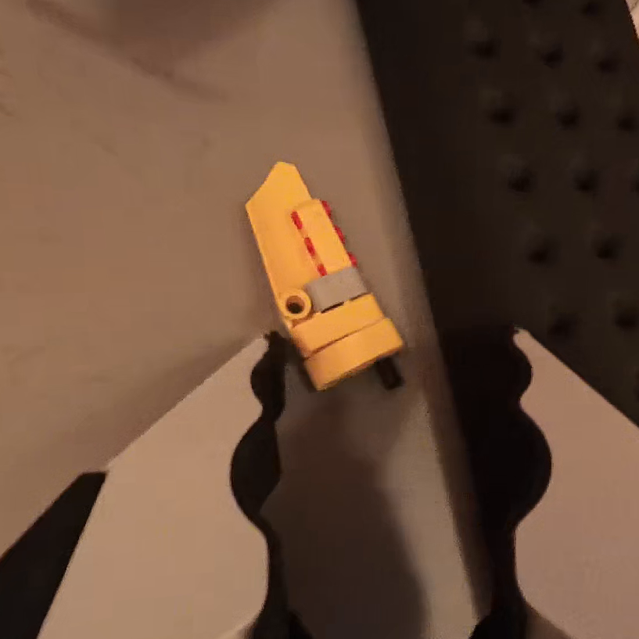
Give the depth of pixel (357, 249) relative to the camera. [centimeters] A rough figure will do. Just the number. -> 18
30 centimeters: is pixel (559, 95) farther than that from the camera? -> No.
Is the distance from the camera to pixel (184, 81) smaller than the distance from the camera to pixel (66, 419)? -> No.
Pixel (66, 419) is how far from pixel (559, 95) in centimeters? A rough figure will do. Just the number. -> 17
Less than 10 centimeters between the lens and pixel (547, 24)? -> No.
